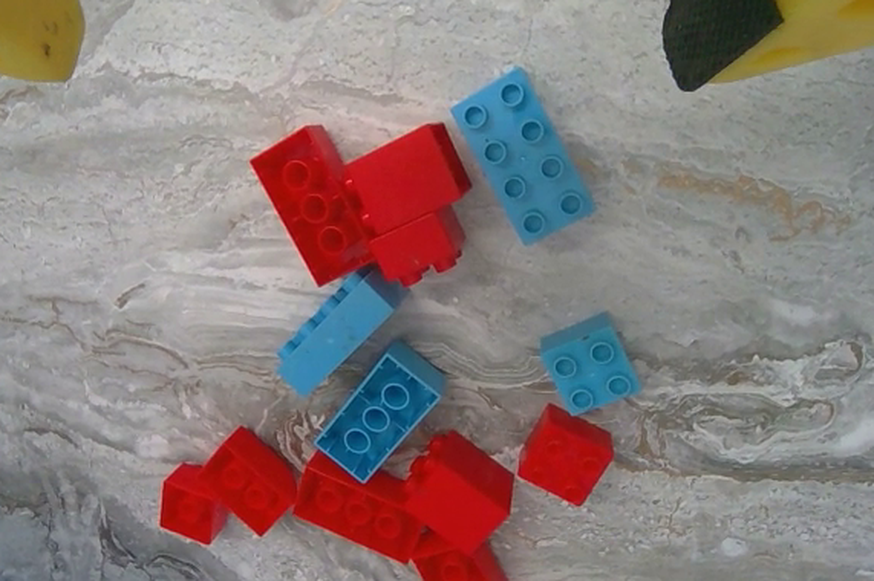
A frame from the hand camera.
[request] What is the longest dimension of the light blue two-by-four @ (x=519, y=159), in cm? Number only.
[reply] 6.2
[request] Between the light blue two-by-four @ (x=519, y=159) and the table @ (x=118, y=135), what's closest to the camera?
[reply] light blue two-by-four
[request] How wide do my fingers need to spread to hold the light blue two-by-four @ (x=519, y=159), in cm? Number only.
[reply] 3.1
